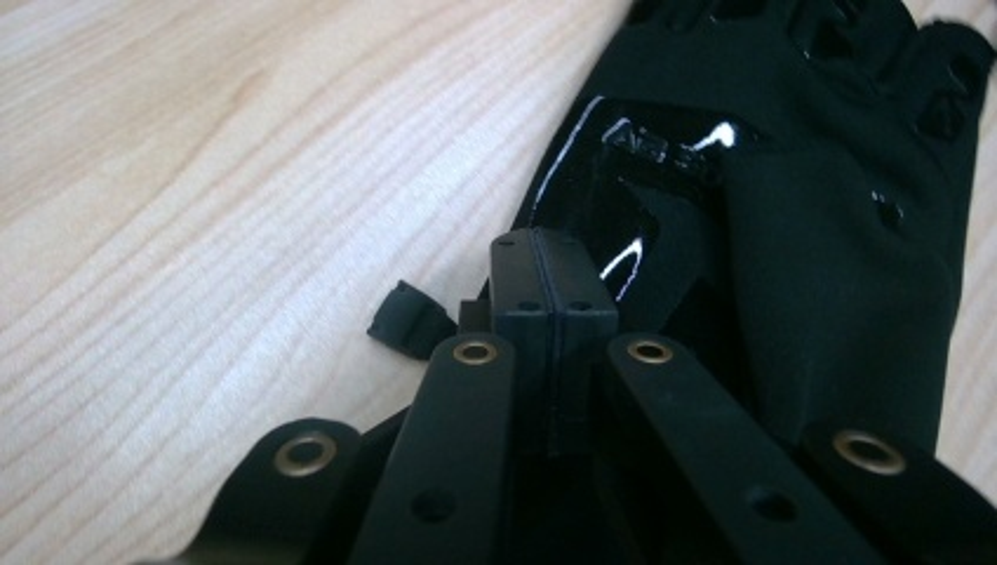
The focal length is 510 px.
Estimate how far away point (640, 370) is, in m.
0.072
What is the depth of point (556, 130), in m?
0.131
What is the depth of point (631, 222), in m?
0.117
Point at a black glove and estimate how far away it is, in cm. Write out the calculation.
Pixel: (755, 170)
Endpoints: (536, 177), (962, 238)
Span in pixels = √((962 - 536)² + (238 - 177)²) = 430 px
Actual span ≈ 10.8 cm
Distance = focal length · actual span / span in pixels = 510 · 10.8 / 430 = 12.8 cm
